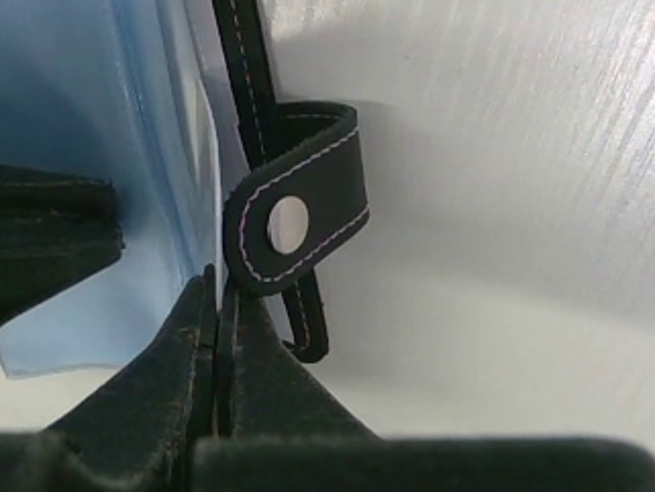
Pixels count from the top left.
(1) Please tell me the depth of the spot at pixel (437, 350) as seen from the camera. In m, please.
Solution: The camera is 0.184m from the spot at pixel (437, 350).
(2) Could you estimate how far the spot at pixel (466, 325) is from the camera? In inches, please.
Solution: That's 7.0in.
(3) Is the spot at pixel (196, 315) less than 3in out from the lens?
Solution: No
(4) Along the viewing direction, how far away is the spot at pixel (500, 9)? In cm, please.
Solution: Estimated at 14.3cm.
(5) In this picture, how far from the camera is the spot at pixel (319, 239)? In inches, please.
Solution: About 5.4in.
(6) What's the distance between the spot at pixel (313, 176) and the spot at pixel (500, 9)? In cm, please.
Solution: roughly 4.6cm
